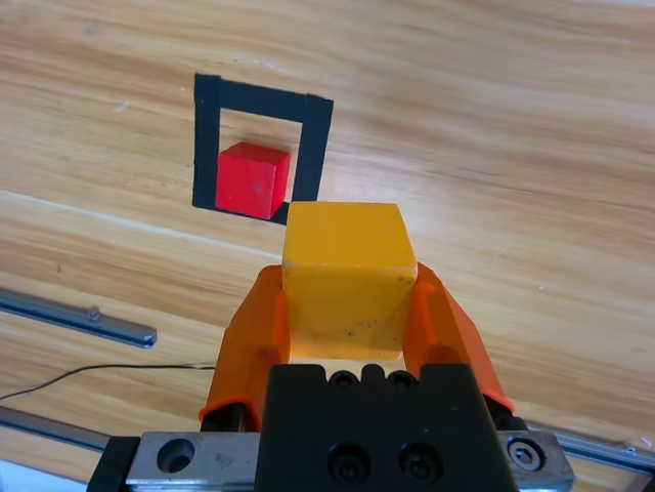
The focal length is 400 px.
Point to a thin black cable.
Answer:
[104,366]

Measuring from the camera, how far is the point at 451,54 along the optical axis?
254mm

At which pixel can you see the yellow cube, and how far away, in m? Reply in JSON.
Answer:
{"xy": [347, 278], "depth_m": 0.124}

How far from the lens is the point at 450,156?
0.282 metres

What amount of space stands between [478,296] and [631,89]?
0.172 m

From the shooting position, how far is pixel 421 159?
11.26 inches

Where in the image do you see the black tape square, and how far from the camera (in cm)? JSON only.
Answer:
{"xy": [312, 144], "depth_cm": 29.4}

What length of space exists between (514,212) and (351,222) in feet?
0.653

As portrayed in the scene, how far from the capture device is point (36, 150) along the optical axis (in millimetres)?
334

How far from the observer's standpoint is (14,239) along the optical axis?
38.1 centimetres

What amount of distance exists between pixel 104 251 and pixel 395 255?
1.090ft

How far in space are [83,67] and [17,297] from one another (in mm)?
257

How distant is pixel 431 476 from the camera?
6.5 centimetres

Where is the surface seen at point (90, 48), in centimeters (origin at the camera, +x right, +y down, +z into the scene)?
(-17.3, -15.0, 28.9)

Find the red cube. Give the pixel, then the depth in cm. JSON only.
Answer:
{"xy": [253, 179], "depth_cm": 27.1}

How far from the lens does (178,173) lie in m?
0.322

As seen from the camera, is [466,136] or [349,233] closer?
[349,233]

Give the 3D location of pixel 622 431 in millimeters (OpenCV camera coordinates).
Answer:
(271, 161, 364)

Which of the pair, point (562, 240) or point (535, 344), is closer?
point (562, 240)

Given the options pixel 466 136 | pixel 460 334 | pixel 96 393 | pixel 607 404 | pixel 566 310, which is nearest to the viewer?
pixel 460 334

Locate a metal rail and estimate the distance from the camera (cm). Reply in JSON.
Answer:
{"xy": [77, 317], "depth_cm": 39.6}

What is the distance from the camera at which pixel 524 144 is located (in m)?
0.270
